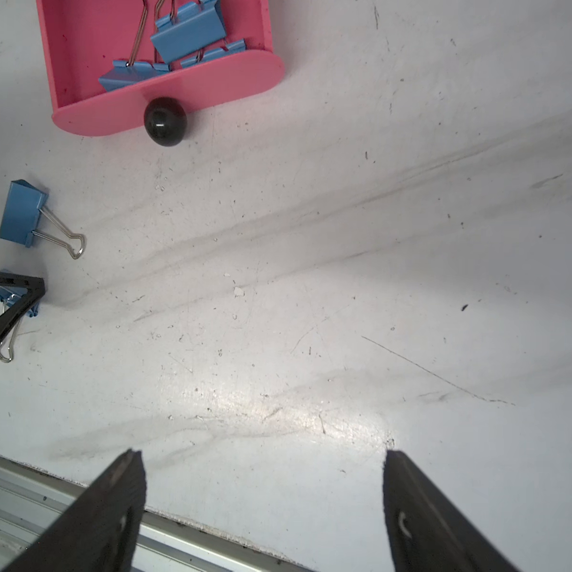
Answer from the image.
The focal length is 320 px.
[request] Considering the location of the blue binder clip at (25,203), what displacement along the camera's left/right, up/down and forward/back would the black knob at (165,116) need to reach it? Roughly is fine.
[reply] Left 14 cm, then down 4 cm, then forward 6 cm.
[request] Is the black knob wider than a width of 6 cm? Write 1 for yes and 0 for no.
[reply] 0
[request] The smaller blue clip at (124,74) doesn't move. Which direction in the frame, up or down, does the blue binder clip at (25,203) have to travel to reach it?
[reply] Up.
[request] Relative to the smaller blue clip at (124,74), tell me if the blue binder clip at (25,203) is right or left in the image.
[reply] Left.
